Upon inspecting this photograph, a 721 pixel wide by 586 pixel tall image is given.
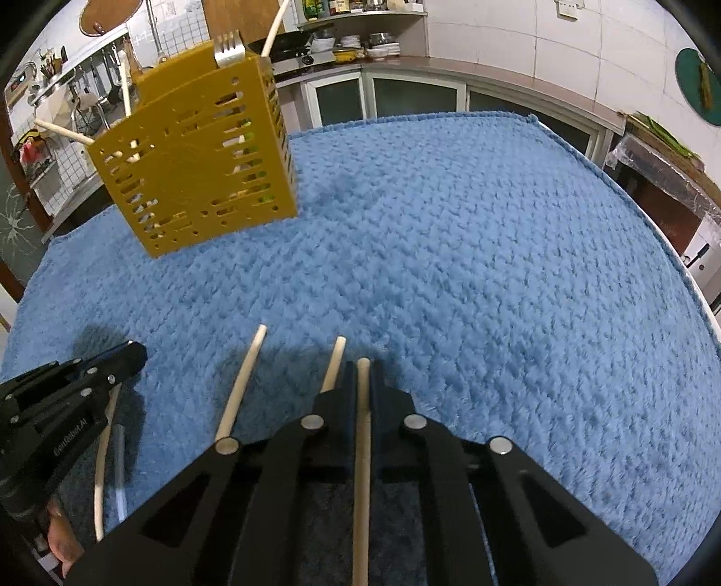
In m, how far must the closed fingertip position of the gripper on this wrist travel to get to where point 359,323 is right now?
0.029

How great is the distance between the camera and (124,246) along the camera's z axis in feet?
0.759

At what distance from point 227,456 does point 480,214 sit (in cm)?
21.4

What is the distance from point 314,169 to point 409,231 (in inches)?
5.40

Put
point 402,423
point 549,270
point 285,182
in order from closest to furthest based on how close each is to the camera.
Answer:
point 402,423, point 549,270, point 285,182

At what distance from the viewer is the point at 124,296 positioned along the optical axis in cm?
18.2

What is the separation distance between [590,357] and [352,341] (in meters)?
0.139

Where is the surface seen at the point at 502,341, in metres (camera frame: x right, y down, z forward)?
(0.074, 0.024, 0.131)

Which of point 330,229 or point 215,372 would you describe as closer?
point 215,372

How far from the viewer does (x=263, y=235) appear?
0.659ft

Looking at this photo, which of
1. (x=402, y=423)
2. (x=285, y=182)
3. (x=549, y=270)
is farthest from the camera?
(x=285, y=182)

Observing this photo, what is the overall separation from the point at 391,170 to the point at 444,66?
3.313 ft

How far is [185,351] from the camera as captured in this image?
0.474 feet

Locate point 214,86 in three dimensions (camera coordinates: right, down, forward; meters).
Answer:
(-0.092, -0.132, 0.119)

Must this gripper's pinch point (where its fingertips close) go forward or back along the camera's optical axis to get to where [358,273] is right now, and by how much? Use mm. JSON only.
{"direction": "forward", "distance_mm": 39}

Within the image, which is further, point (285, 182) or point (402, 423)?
point (285, 182)

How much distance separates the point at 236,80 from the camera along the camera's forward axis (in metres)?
0.121

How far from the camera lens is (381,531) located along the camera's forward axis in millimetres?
84

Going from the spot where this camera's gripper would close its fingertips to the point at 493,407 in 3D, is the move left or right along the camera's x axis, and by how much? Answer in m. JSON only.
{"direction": "right", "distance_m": 0.061}

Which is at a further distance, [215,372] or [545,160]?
[545,160]

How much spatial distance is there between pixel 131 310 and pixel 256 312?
128 mm

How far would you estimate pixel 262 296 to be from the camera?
0.539 feet

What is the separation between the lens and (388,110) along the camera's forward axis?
1075mm

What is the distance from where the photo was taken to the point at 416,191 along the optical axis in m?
0.217

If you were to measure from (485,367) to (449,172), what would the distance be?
18.9cm

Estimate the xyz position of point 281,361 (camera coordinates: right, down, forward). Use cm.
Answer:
(-4.1, 3.4, 13.8)

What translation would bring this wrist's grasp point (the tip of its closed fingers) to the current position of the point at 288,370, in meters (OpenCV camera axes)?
(-0.038, 0.001, 0.005)
